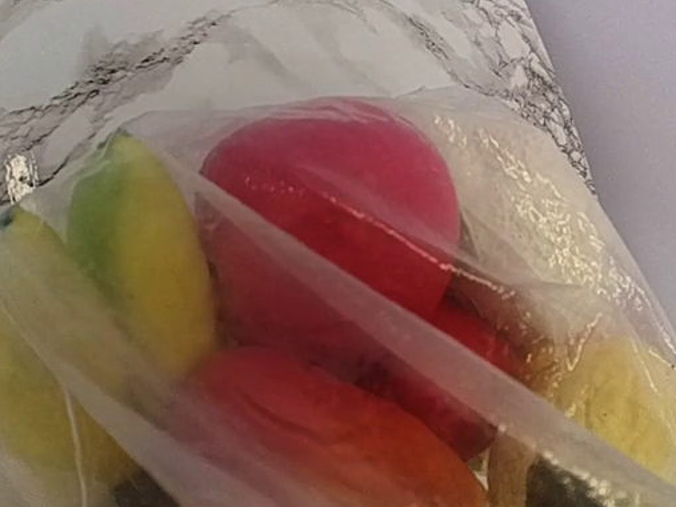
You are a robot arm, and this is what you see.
In camera coordinates, the surface at x=171, y=34 has a depth of 17.5 cm.
Seen from the camera, the surface at x=670, y=115 lies at a depth of 35.5 cm.
Of the surface at x=166, y=58 and the surface at x=586, y=32, the one in front from the camera's view is the surface at x=166, y=58.
Checking the surface at x=618, y=179 against the surface at x=86, y=48, the farther from the camera turns out to be the surface at x=618, y=179.
Straight-line distance, the surface at x=618, y=179 to the surface at x=171, y=34: 44.1 cm.
